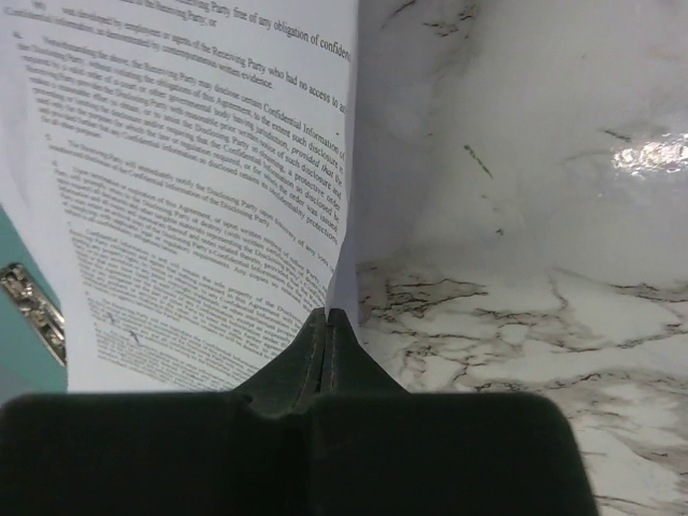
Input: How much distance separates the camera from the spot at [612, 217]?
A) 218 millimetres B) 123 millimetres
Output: B) 123 millimetres
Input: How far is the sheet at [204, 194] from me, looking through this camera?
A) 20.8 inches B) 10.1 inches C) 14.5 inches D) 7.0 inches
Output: D) 7.0 inches
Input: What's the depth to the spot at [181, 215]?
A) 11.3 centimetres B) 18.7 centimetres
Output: B) 18.7 centimetres
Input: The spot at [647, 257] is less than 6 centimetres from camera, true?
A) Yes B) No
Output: B) No
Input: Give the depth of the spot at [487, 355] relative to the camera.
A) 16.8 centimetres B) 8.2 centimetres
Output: A) 16.8 centimetres
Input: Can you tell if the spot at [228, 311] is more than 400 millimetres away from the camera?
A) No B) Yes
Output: A) No
